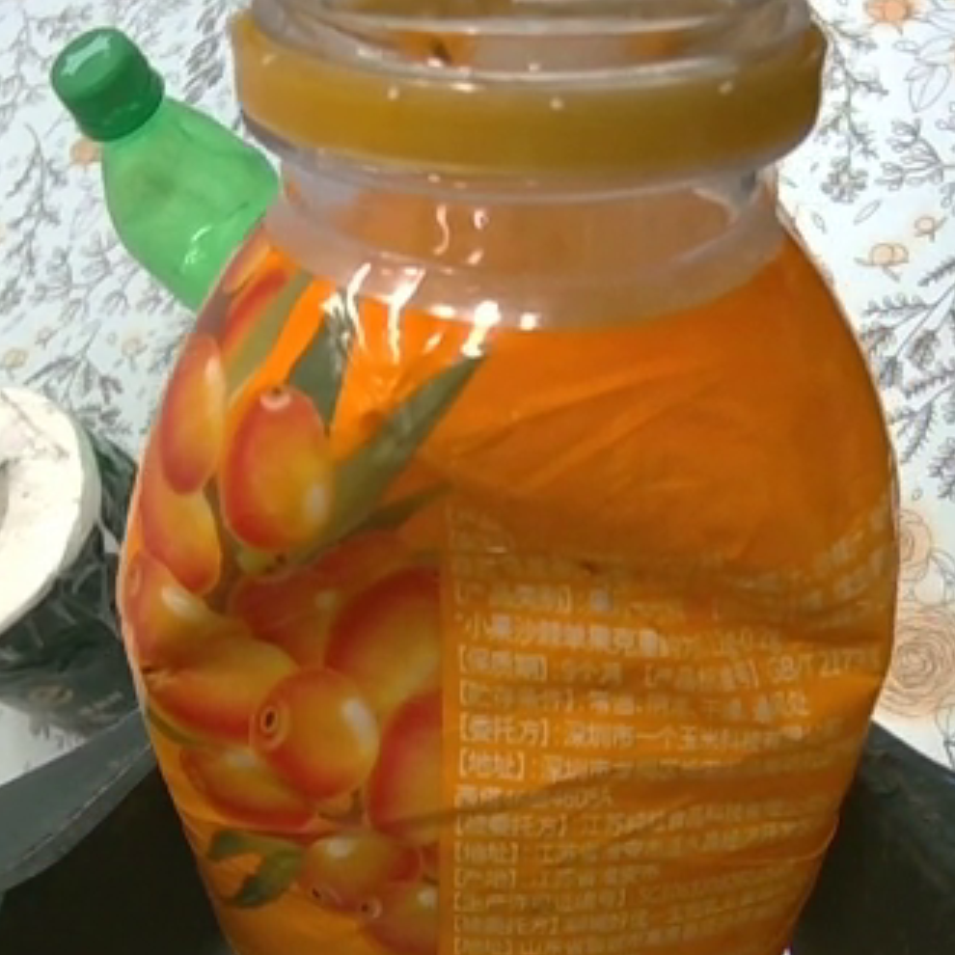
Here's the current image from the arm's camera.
**Pretend the robot grabs the dark green cap at [102, 79] and brings it to the orange bottle at [507, 577]. Does the gripper carry it left or right in the frame?**
right

**The dark green cap at [102, 79] wider than 2 inches? Yes or no?**
No.

**compared to the orange bottle at [507, 577], is the green bottle at [186, 186] closer to or farther from the camera?**
farther

**what's the camera-frame offset from the green bottle at [186, 186] to the dark green cap at [102, 79] (left/right, up/down, forward/back)? (Unit: inches) Use signs: + is left and down and forward.**
(0.6, -0.9, -1.4)

**Assuming the orange bottle at [507, 577] stays put, should the dark green cap at [102, 79] be carried down or up in the picture to reach it?**
down

